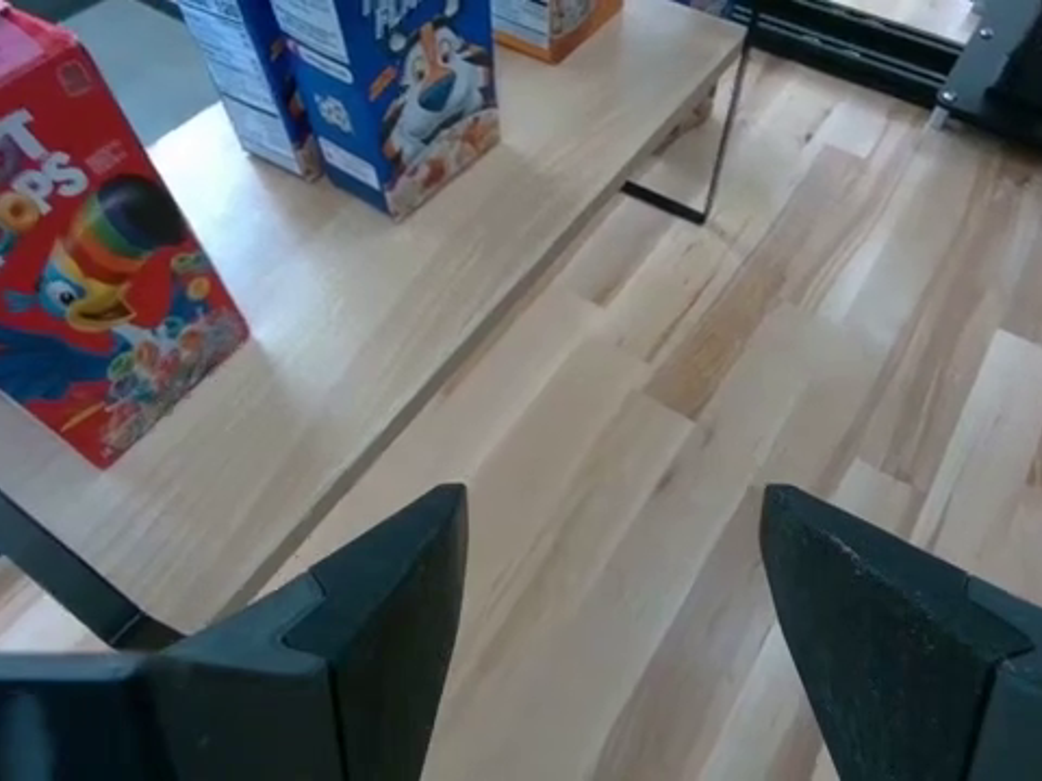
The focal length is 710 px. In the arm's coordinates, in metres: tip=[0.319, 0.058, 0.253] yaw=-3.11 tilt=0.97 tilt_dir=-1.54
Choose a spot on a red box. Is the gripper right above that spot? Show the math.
Red box: at (42, 278)
Going straight down, the gripper lands at: (585, 767)
Gap right in the picture ≈ -0.153 m
Gap up in the picture ≈ 0.090 m
Picture right, in the arm's axes = (cos(yaw), sin(yaw)) = (cos(-3.11), sin(-3.11)) = (-1.000, -0.032)
Picture up, in the arm's axes = (-sin(yaw), cos(yaw)) = (0.032, -1.000)
Move = gap right × picture right + gap up × picture up = -0.153 × (-1.000, -0.032) + 0.090 × (0.032, -1.000) = (0.156, -0.085) m
Goal = tip + move = (0.319, 0.058) + (0.156, -0.085) = (0.475, -0.027) m
Distance to move = √(0.156² + (-0.085)²) = 0.178 m
Lined up (within 0.02 m)? 0.178 ≥ 0.02, so no
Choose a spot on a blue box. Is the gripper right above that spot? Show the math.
Blue box: at (394, 55)
Going straight down, the gripper lands at: (585, 767)
Gap right in the picture ≈ -0.070 m
Gap up in the picture ≈ 0.199 m
Picture right, in the arm's axes = (cos(yaw), sin(yaw)) = (cos(-3.11), sin(-3.11)) = (-1.000, -0.032)
Picture up, in the arm's axes = (-sin(yaw), cos(yaw)) = (0.032, -1.000)
Move = gap right × picture right + gap up × picture up = -0.070 × (-1.000, -0.032) + 0.199 × (0.032, -1.000) = (0.076, -0.197) m
Goal = tip + move = (0.319, 0.058) + (0.076, -0.197) = (0.395, -0.139) m
Distance to move = √(0.076² + (-0.197)²) = 0.211 m
Lined up (within 0.02 m)? 0.211 ≥ 0.02, so no
